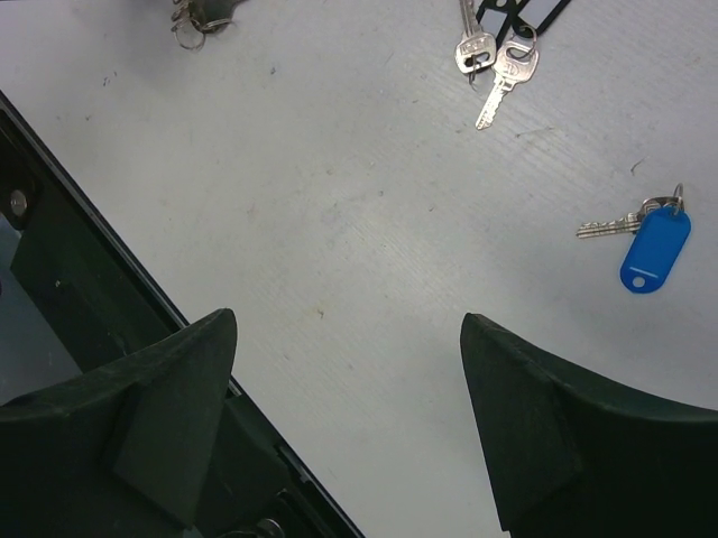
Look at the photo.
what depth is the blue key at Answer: approximately 23.4 cm
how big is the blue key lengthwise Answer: approximately 4.9 cm
